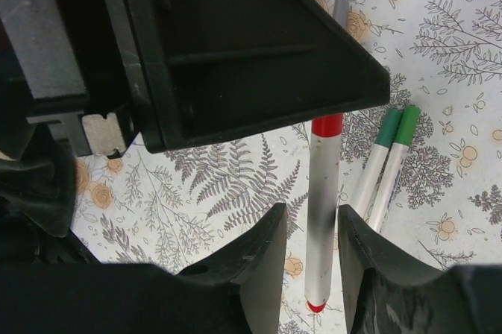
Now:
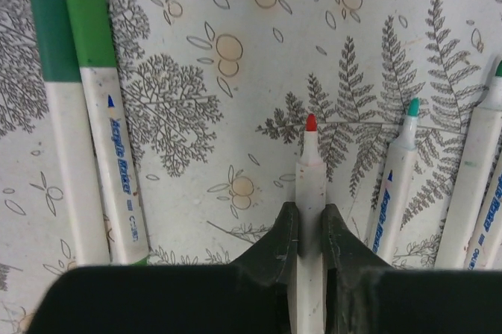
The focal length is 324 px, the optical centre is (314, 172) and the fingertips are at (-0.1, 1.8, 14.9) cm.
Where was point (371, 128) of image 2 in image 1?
out of view
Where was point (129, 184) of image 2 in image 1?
[389, 204]
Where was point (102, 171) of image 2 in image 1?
[383, 193]
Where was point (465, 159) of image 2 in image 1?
out of view
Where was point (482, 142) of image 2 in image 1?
out of view
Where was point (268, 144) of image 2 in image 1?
[472, 208]
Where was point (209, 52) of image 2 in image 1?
[458, 152]
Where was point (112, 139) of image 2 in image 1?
[394, 179]
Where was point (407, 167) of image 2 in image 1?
out of view
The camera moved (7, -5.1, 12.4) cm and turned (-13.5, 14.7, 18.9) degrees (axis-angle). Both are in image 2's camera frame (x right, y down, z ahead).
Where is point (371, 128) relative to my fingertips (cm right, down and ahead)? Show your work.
Match in image 1: out of view, so can't triangulate
Depth by eye ≈ 14.2 cm
Right of the camera = (x - centre x) * depth / focal length = (371 - 314) * 14.2 / 324 = 2.5 cm
Down from the camera = (y - centre y) * depth / focal length = (128 - 172) * 14.2 / 324 = -1.9 cm
Offset = (right, down, depth) - fingertips = (2.5, -1.9, 14.2) - (-0.1, 1.8, 14.9) = (2.6, -3.7, -0.7) cm
Between the fingers? no
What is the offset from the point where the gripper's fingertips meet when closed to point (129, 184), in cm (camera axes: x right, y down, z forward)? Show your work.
Match in image 1: (389, 204)
Lens distortion: small
Without the rotation = (389, 204) rotated by (13.5, -14.7, -18.9) degrees = (300, 116)
Shift in x = 300 - 129 = 171 px
Pixels from centre = 300 - 314 = -14 px
Depth = (focal length * move right - pixels from centre * move ahead) / shift = (324 * 7 - (-14) * 12.4) / 171 = (2268 - (-173.6)) / 171 = 2441.6 / 171 = 14.3 cm
Right of the camera = (x - centre x) * depth / focal length = (129 - 314) * 14.3 / 324 = -8.2 cm
Down from the camera = (y - centre y) * depth / focal length = (184 - 172) * 14.3 / 324 = 0.5 cm
Offset = (right, down, depth) - fingertips = (-8.2, 0.5, 14.3) - (-0.1, 1.8, 14.9) = (-8.1, -1.3, -0.6) cm
Between the fingers? no
